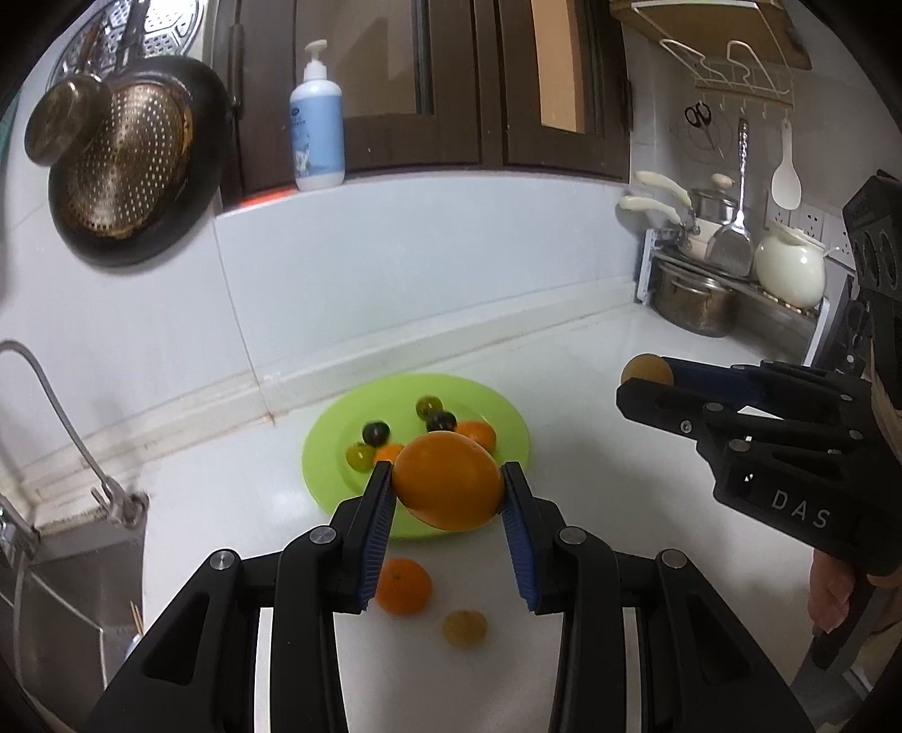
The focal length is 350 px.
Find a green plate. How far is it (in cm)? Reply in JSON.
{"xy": [389, 398], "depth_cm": 39.2}
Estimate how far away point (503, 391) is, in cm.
41.8
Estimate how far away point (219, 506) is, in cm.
27.6
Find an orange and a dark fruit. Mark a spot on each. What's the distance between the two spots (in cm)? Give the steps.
Orange: pixel (446, 479), depth: about 9.4 cm
Dark fruit: pixel (377, 433), depth: about 32.7 cm
Gap in the image plane: about 7.1 cm
Depth gap = 32.7 - 9.4 = 23.3 cm
Straight-line distance = sqrt(gap in the image plane^2 + depth gap^2) = sqrt(7.1^2 + 23.3^2) = 24.4 cm
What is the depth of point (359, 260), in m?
0.372
